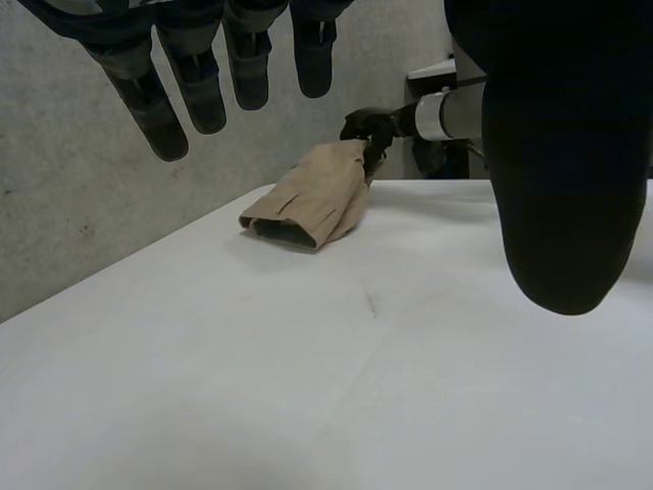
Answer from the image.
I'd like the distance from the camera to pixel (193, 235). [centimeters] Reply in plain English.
The range from the camera to pixel (193, 235) is 75.7 cm.
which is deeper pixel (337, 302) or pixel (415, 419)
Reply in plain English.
Between pixel (337, 302) and pixel (415, 419), the object deeper in the scene is pixel (337, 302).
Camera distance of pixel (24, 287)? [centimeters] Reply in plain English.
The image puts pixel (24, 287) at a depth of 59.5 cm.
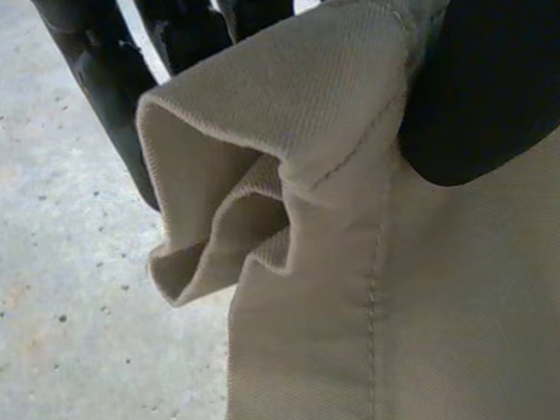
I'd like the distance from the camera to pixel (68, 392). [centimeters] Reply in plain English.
The range from the camera to pixel (68, 392) is 52.8 cm.
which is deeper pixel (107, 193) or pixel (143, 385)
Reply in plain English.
Between pixel (107, 193) and pixel (143, 385), the object deeper in the scene is pixel (107, 193).
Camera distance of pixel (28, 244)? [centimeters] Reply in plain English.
The image puts pixel (28, 244) at a depth of 62.3 cm.
